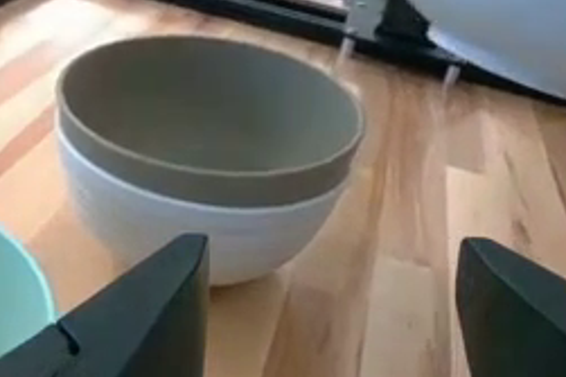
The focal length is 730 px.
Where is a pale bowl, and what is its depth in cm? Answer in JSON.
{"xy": [204, 213], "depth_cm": 31.0}
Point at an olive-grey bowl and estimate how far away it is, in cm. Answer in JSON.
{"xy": [208, 111], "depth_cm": 42.5}
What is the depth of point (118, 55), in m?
0.391
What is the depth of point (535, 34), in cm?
22.4
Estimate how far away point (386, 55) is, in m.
0.738
